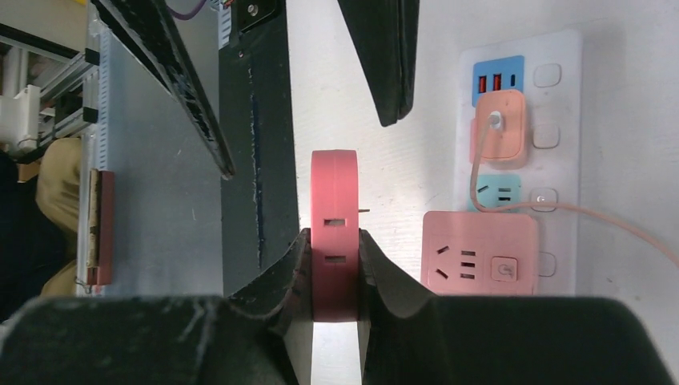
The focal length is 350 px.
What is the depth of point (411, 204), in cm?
30.1
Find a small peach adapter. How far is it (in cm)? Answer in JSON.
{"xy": [480, 245], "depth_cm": 18.6}
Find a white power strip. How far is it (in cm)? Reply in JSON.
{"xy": [550, 51], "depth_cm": 22.4}
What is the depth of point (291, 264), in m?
0.102
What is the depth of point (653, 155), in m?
0.215
